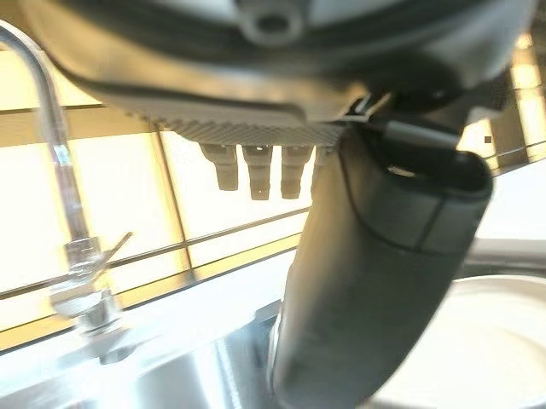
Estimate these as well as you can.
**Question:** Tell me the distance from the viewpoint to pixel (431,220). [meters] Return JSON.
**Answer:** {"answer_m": 0.049}

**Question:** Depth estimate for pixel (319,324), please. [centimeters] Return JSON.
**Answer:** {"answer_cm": 7.7}

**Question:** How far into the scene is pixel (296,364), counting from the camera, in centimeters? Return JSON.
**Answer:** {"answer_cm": 9.1}

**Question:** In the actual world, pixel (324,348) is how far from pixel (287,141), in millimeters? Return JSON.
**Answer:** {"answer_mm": 64}

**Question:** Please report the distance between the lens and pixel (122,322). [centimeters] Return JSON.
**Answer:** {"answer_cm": 29.3}

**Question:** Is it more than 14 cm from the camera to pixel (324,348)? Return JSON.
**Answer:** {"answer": false}

